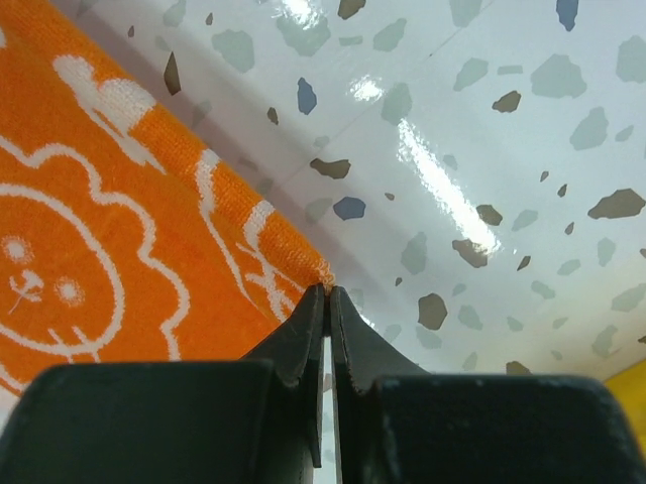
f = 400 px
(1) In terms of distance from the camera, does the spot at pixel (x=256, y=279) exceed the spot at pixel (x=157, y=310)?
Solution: No
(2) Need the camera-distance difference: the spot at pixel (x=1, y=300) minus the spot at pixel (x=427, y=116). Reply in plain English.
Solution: My estimate is 3.9 cm.
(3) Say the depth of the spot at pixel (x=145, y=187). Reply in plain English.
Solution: Approximately 19.2 cm.
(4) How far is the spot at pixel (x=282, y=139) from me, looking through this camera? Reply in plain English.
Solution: 19.2 cm from the camera.
